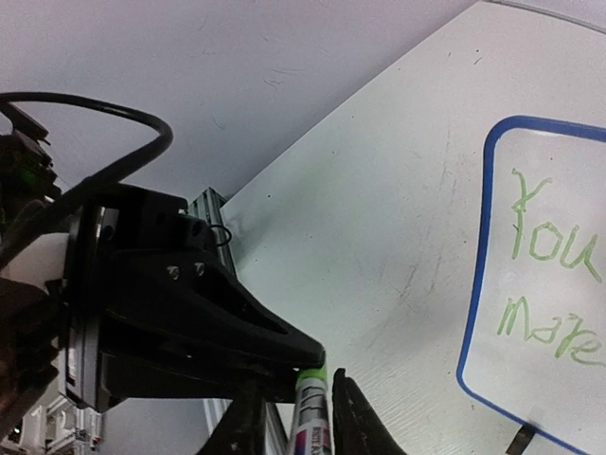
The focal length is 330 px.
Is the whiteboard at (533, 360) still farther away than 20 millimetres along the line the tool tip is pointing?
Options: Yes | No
Yes
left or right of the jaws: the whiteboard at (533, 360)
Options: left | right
right
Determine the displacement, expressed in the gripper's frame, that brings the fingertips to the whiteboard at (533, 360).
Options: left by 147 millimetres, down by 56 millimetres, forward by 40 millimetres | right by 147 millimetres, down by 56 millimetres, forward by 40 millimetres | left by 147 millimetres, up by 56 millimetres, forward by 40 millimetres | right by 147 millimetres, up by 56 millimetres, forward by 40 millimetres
right by 147 millimetres, down by 56 millimetres, forward by 40 millimetres
